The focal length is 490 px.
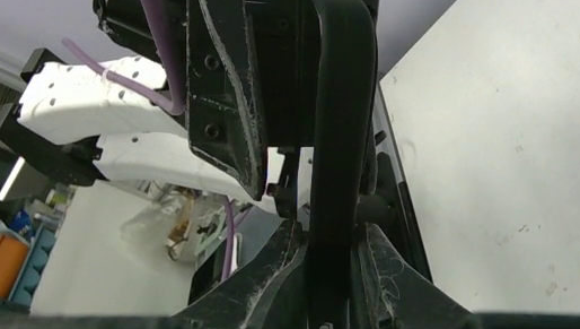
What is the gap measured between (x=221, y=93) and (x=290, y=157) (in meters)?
0.28

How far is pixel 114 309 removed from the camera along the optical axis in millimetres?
2637

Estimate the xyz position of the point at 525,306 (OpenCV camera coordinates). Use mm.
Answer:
(190, 115, 377)

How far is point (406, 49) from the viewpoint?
0.76 metres

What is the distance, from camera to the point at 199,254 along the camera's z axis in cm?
107.4

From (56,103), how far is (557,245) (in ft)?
1.44

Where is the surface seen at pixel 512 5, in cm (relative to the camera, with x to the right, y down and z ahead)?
(26.0, -18.6, 54.7)

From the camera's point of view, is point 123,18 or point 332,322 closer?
point 332,322

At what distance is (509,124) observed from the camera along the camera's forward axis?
0.47m

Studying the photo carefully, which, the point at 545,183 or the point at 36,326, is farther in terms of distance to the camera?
the point at 545,183

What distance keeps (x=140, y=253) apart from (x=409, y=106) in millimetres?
2500

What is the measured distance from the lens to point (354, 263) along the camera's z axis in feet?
0.38

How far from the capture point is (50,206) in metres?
3.00

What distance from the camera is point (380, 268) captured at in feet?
0.32

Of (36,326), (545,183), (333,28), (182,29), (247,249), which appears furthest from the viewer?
(247,249)

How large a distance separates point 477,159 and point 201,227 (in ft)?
2.53

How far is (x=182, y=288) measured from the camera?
2.88m

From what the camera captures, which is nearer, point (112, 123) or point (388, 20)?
point (112, 123)

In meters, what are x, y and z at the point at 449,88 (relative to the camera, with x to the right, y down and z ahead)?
(0.195, -0.092, 0.583)

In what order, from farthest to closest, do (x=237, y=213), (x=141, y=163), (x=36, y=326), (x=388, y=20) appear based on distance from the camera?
(x=237, y=213)
(x=388, y=20)
(x=141, y=163)
(x=36, y=326)

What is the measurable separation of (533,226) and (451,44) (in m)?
0.30

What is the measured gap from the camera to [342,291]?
0.13 m

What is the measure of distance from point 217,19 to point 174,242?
111.70 inches
